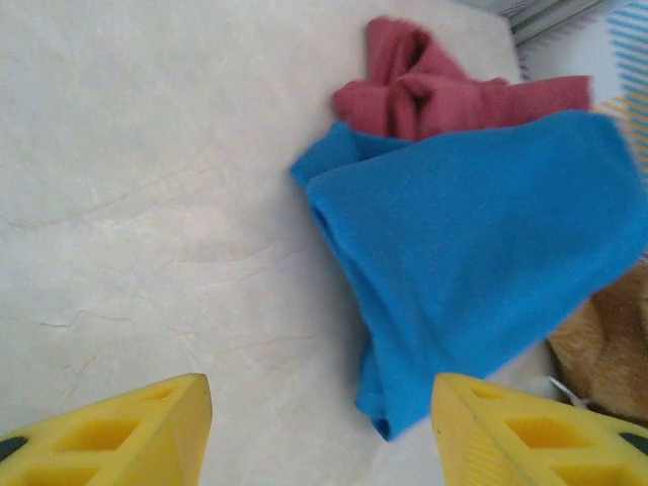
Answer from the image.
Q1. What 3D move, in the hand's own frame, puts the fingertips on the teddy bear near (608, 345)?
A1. right 25.2 cm; down 15.7 cm; forward 20.1 cm

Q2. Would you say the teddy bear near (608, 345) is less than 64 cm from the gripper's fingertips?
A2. yes

